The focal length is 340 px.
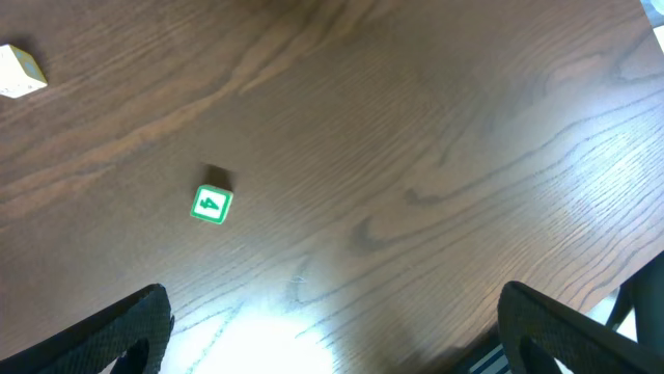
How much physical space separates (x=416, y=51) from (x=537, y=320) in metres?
0.353

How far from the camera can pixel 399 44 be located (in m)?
0.371

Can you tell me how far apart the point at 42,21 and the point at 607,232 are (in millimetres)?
670

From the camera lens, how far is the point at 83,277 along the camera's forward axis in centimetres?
31.8

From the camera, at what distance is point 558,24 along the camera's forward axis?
1.342 feet

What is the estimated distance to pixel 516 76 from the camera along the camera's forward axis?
40.0 cm

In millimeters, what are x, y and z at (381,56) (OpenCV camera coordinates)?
(57, -141, 367)

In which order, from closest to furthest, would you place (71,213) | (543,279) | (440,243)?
(71,213), (440,243), (543,279)

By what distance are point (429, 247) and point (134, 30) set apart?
1.241 ft

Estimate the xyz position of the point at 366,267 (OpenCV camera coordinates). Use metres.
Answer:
(0.042, 0.090, 0.371)

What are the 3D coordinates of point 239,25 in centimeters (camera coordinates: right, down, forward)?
(-9.1, -16.1, 33.8)

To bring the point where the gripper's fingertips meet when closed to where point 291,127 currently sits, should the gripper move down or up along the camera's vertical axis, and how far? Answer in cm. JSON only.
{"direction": "up", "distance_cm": 9.5}

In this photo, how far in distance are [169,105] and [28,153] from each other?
131 millimetres

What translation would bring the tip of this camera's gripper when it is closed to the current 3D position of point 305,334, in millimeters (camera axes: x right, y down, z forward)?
(-25, 124, 266)

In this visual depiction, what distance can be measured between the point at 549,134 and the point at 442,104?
14.8 cm

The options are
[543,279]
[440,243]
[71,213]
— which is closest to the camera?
[71,213]

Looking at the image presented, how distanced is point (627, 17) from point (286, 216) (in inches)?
19.60

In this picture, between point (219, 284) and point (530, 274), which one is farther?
point (530, 274)

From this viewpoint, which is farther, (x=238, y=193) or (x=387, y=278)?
(x=387, y=278)

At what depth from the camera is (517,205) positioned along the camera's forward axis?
1.329 feet

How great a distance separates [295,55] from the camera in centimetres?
35.0

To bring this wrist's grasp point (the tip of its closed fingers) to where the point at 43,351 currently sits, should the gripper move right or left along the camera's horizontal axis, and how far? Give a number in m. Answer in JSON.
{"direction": "left", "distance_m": 0.053}

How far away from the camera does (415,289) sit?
0.383 meters

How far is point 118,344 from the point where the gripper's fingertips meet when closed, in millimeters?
51

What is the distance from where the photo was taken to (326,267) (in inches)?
14.27

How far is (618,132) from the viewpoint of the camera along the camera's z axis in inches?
16.95

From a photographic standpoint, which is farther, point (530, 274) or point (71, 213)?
point (530, 274)
